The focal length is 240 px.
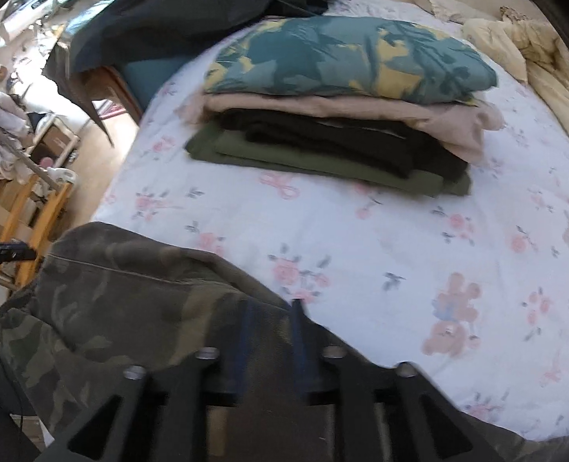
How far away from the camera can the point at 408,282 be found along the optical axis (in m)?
0.202

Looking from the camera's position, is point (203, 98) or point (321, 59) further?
point (203, 98)

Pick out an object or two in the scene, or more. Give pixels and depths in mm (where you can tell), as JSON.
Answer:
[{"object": "bed", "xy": [416, 236], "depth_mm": 218}, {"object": "camouflage pants", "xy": [130, 295], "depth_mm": 210}, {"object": "cream quilt", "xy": [533, 52]}]

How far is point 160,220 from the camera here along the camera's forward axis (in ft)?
0.897

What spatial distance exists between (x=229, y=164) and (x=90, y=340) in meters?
0.273

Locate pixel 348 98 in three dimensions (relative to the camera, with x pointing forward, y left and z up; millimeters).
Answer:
(199, -62, 126)

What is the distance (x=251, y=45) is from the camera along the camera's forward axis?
240 mm

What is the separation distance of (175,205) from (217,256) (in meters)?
0.120

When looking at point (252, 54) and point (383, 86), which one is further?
point (252, 54)

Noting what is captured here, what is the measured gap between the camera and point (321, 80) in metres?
0.200

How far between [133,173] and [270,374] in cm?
34.1

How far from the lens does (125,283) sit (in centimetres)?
21.7

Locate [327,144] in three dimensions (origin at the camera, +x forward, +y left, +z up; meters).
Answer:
(0.235, -0.045, 0.089)

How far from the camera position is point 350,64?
7.28 inches

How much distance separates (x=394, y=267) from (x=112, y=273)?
30.2 centimetres

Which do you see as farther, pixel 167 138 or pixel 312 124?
pixel 167 138

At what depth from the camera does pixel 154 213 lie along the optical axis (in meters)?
0.280

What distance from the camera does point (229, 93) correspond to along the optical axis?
0.254 meters
